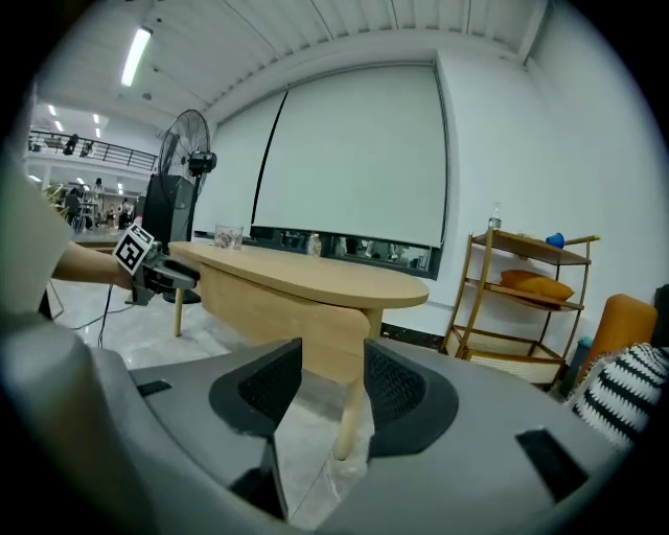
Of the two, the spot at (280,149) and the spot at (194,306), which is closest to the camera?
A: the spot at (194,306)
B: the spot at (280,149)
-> A
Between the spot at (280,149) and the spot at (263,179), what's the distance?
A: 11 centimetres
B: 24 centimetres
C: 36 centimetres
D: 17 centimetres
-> C
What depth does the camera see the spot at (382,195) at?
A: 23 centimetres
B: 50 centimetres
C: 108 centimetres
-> C
